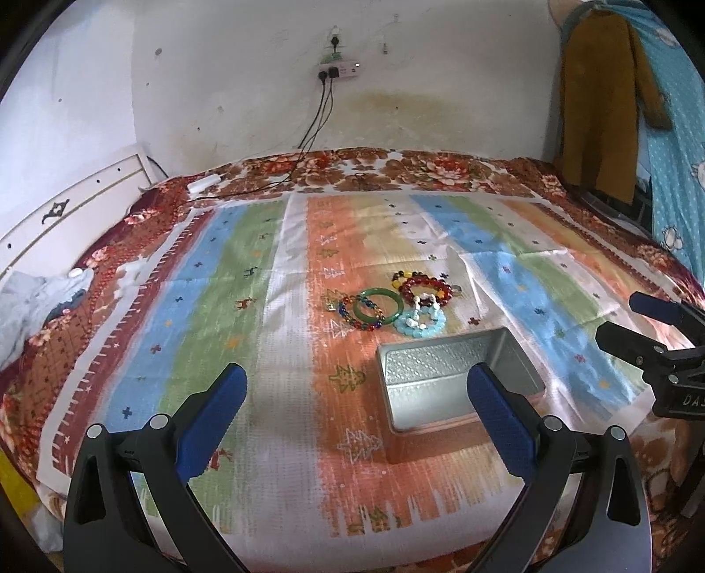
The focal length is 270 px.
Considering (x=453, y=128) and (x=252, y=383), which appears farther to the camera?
(x=453, y=128)

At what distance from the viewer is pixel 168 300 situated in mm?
391

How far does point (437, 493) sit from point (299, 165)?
1.10 metres

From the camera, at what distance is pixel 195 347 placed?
1.022ft

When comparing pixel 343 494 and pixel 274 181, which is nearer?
pixel 343 494

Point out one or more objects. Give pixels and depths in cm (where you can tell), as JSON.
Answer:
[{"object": "red bead bracelet", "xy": [425, 287]}, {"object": "green bangle", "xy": [379, 305]}, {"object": "open metal tin", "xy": [454, 379], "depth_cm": 27.5}, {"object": "multicolored bead bracelet", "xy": [355, 315]}, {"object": "pale blue bead bracelet", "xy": [420, 332]}]

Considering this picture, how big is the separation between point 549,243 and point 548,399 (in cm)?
51.7

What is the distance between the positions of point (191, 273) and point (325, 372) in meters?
0.35

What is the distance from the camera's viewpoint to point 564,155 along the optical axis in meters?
0.84

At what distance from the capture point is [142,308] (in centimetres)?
37.0

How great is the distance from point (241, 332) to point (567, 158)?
4.513 ft

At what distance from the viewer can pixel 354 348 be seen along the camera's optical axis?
323 mm

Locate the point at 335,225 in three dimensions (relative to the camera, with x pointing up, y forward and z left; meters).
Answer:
(0.153, 0.617, 0.049)

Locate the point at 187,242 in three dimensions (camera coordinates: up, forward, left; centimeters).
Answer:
(11.9, 56.7, 42.0)

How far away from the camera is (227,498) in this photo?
16.4 cm

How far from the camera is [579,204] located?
82.7 cm

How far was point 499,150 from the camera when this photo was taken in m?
1.06

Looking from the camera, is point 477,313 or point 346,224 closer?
point 477,313
